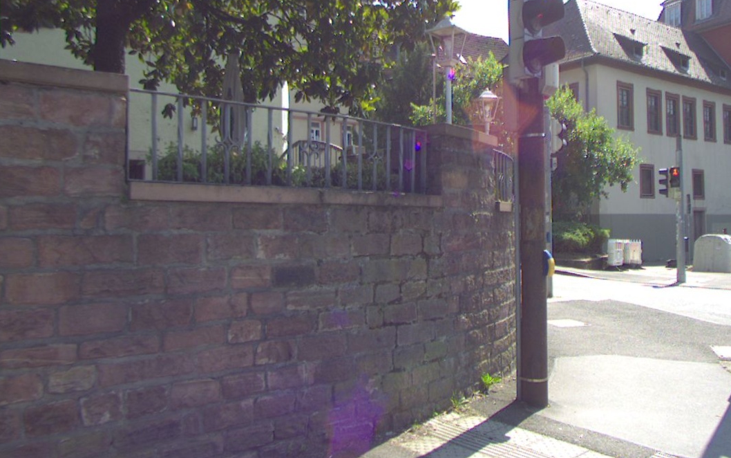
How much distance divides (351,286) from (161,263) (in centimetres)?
123

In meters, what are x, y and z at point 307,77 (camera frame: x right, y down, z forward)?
(-0.78, -1.95, 9.14)

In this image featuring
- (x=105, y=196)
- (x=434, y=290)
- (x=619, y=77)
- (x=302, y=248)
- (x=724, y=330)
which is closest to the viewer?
(x=105, y=196)

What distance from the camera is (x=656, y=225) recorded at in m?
35.6

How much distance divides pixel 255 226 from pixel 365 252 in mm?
774

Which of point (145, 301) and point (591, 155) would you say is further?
point (591, 155)

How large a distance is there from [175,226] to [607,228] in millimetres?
25810

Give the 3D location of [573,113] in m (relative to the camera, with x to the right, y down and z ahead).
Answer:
(8.28, -4.44, 27.17)

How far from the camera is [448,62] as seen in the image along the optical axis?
5430 millimetres

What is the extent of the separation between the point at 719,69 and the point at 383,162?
44.7 metres

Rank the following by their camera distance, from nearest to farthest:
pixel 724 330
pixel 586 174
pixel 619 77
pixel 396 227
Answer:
pixel 396 227 < pixel 724 330 < pixel 586 174 < pixel 619 77

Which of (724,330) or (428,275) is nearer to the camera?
(428,275)

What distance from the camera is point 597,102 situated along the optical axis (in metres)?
32.9

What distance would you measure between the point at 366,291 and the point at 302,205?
0.71 m

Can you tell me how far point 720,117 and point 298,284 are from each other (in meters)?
42.8

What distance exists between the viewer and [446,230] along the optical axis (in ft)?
16.2

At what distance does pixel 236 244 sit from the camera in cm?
371

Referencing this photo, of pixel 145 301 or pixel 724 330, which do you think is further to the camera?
pixel 724 330

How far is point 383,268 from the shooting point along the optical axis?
438 centimetres

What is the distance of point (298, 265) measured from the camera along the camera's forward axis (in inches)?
154

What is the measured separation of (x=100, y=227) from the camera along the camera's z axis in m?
3.27

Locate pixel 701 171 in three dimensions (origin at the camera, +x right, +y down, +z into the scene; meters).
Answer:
(19.28, -3.19, 38.99)

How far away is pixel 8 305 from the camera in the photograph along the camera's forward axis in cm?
300
